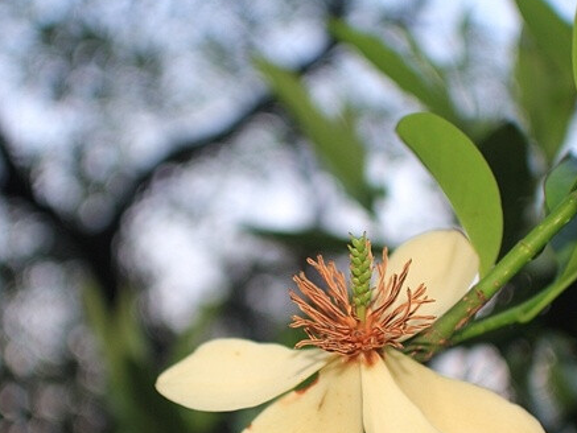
More than 20 centimeters between the camera and the white petal located at (237,374)?
[A] No
[B] Yes
[A] No
More than 17 centimeters between the camera and the green branch located at (572,206)?
[A] Yes
[B] No
[B] No
More than 20 centimeters between the camera and the green pistil cone?
[A] Yes
[B] No
[B] No
More than 17 centimeters between the camera and the cream magnolia flower?
[A] No
[B] Yes
[A] No
